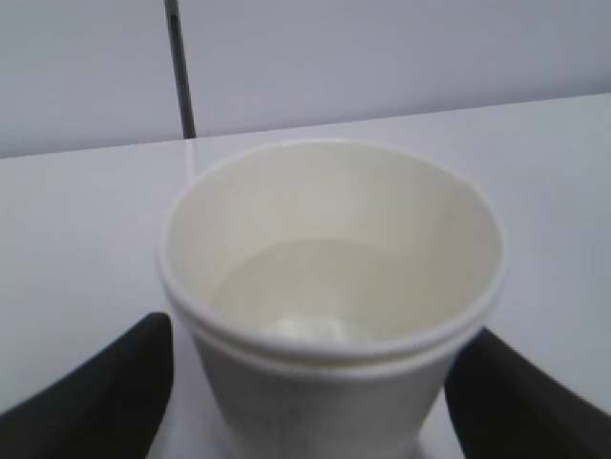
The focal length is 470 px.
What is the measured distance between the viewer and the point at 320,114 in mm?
337

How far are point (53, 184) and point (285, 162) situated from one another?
0.19 metres

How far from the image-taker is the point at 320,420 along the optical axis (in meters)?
0.09

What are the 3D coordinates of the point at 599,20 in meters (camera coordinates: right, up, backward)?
(0.225, 0.148, -0.362)

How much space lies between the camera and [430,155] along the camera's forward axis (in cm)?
29.1

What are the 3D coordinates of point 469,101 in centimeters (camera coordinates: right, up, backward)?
(12.8, 8.7, -36.8)

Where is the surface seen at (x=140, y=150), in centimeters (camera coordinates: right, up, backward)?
(-10.3, 3.9, -29.3)

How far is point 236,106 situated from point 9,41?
13.2 centimetres

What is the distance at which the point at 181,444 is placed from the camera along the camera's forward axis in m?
0.14

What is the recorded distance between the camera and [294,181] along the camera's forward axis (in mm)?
127

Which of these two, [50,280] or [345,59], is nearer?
[50,280]

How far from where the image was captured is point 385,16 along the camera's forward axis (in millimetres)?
312

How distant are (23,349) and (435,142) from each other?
251 mm

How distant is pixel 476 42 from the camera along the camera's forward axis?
1.121 feet

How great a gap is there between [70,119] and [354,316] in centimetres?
23.0

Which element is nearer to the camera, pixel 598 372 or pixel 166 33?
pixel 598 372

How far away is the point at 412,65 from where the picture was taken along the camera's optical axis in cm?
33.7

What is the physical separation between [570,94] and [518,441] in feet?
1.28

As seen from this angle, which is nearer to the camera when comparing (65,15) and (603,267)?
(603,267)

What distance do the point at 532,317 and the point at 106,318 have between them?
0.538 feet

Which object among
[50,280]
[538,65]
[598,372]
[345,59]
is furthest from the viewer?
[538,65]

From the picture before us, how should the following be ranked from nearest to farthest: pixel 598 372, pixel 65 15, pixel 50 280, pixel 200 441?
pixel 200 441 < pixel 598 372 < pixel 50 280 < pixel 65 15

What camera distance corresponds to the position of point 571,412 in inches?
2.86
